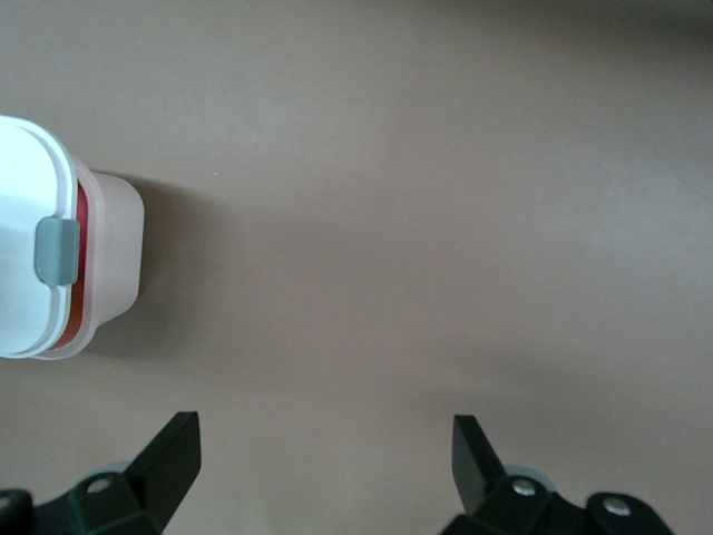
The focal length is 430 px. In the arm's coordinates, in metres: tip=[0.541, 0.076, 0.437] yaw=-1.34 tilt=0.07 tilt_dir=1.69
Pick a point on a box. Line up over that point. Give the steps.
Box: pixel (28, 223)
Spot straight below the gripper: (371, 278)
Error right in the image ≈ -0.339 m
Error up in the image ≈ 0.080 m
Image right, in the arm's axes = (cos(yaw), sin(yaw)) = (cos(-1.34), sin(-1.34)) = (0.229, -0.973)
Image up, in the arm's axes = (-sin(yaw), cos(yaw)) = (0.973, 0.229)
Move = error right · image right + error up · image up = -0.339 · (0.229, -0.973) + 0.080 · (0.973, 0.229) = (0.000, 0.348) m
New position = tip + move = (0.541, 0.076) + (0.000, 0.348) = (0.541, 0.424) m
Distance to move = √(0.000² + 0.348²) = 0.348 m
Lined up before moving (within 0.02 m)? 0.348 ≥ 0.02, so no
